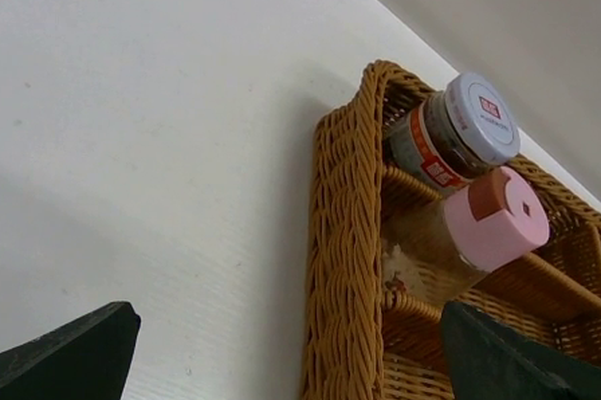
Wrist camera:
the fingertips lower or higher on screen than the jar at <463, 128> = lower
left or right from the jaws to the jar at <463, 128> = right
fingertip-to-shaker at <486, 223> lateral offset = 10 centimetres to the right
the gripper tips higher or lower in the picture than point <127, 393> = higher
